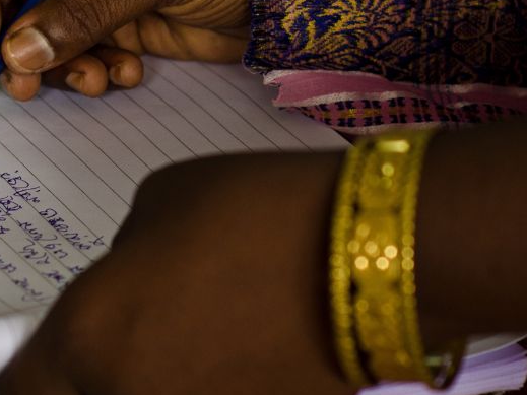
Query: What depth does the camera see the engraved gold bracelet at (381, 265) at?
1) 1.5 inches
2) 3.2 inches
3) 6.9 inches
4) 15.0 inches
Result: 4)
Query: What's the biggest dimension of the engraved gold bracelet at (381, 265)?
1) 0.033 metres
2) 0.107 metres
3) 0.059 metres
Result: 3)
